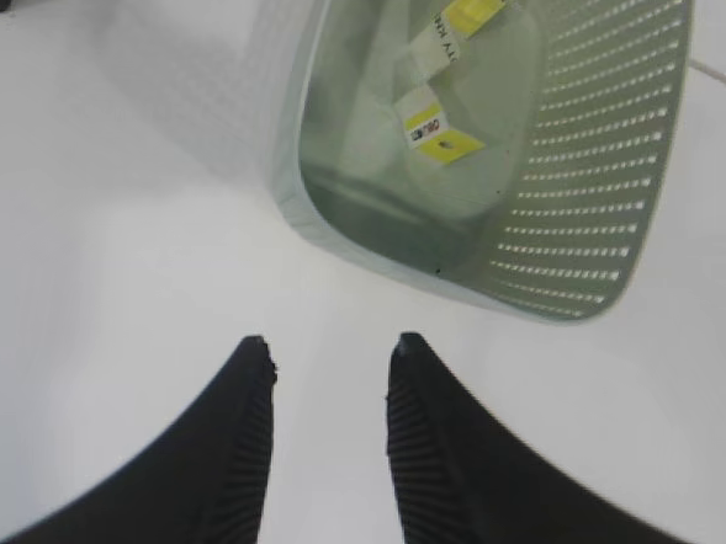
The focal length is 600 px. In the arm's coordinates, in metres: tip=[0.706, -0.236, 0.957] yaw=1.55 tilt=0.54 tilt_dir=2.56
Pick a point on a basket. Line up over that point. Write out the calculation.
Basket: pixel (517, 138)
Where the gripper would land: (210, 288)
Offset right in the picture ≈ 0.160 m
Offset up in the picture ≈ 0.076 m
Picture right, in the arm's axes = (cos(yaw), sin(yaw)) = (cos(1.55), sin(1.55)) = (0.021, 1.000)
Picture up, in the arm's axes = (-sin(yaw), cos(yaw)) = (-1.000, 0.021)
Move = offset right * picture right + offset up * picture up = 0.160 * (0.021, 1.000) + 0.076 * (-1.000, 0.021) = (-0.073, 0.162) m
Target = tip + move = (0.706, -0.236) + (-0.073, 0.162) = (0.633, -0.074) m
Length of the move = sqrt((-0.073)^2 + 0.162^2) = 0.178 m
Already lined up (within 0.02 m)? 0.178 >= 0.02, so no
